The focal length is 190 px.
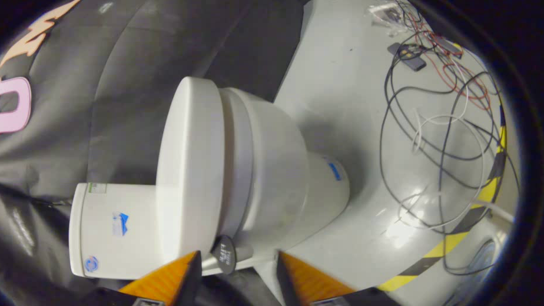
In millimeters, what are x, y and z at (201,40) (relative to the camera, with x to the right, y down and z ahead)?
(-224, -477, 543)

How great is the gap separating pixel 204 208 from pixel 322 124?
1.857ft

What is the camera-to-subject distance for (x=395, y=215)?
0.399m

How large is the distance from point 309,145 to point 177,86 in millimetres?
526

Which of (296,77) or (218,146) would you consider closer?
(218,146)

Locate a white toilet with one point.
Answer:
(274, 180)

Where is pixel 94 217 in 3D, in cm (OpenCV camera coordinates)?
(-49.9, 18.8, 34.1)

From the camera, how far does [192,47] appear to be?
1.784 feet

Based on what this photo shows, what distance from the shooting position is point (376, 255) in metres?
0.397

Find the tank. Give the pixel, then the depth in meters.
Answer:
(112, 230), 0.354 meters

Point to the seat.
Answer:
(239,150)

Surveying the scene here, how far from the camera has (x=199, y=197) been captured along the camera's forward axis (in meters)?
0.154

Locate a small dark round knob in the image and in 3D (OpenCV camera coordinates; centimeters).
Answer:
(224,254), at (-4.4, 11.0, 15.6)

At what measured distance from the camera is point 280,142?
0.759ft

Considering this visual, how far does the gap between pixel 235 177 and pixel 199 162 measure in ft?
0.136

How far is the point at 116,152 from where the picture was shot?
573mm

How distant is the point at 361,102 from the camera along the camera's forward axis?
1.764ft

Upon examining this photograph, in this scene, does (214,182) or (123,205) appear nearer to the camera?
(214,182)

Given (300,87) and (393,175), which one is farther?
(300,87)

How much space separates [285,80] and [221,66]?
302 millimetres

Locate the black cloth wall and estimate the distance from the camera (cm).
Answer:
[121, 79], 45.8 cm

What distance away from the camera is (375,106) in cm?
50.1
